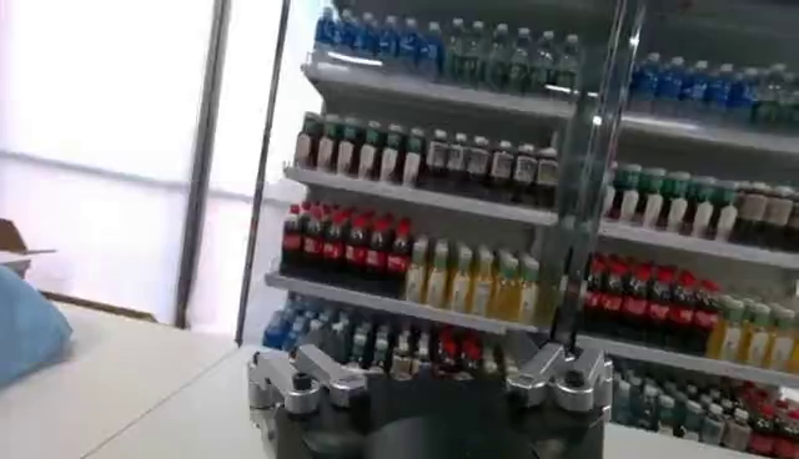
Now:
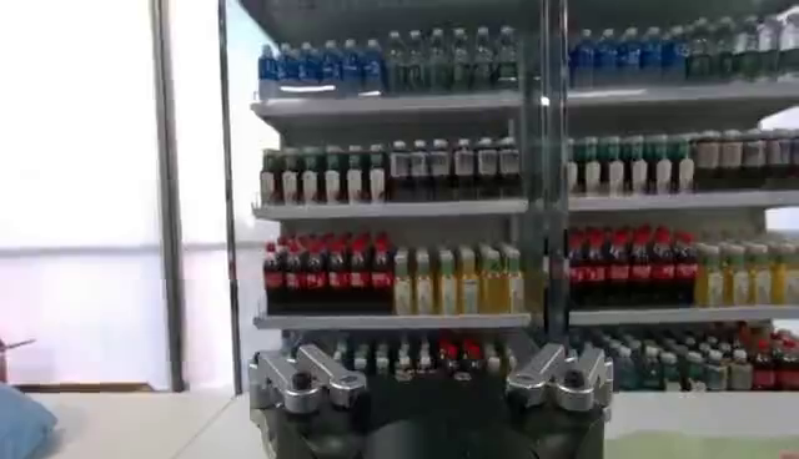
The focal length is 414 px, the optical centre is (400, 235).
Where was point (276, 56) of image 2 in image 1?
[336, 21]
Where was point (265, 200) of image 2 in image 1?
[297, 161]
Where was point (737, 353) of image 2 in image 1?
[738, 412]
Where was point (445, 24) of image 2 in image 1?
[511, 21]
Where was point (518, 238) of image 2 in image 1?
[540, 251]
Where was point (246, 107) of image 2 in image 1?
[297, 66]
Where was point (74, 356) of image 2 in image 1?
[89, 274]
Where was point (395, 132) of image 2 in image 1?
[438, 120]
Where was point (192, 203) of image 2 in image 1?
[226, 151]
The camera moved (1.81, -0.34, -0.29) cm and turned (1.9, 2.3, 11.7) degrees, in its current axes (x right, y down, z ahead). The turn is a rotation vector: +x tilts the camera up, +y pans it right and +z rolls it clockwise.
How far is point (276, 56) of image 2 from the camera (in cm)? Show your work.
Match in image 1: (336, 21)
Lens distortion: small
Corrected for the turn = (336, 21) rotated by (-1.9, -2.3, -11.7) degrees = (280, 55)
Parallax in x = 280 - 276 = 4 px, too small to triangulate
Estimated depth ≈ 137.2 cm
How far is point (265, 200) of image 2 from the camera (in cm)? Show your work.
Match in image 1: (297, 161)
Lens distortion: small
Corrected for the turn = (297, 161) rotated by (-1.9, -2.3, -11.7) degrees = (268, 198)
Parallax in x = 268 - 265 = 3 px, too small to triangulate
Estimated depth ≈ 136.5 cm
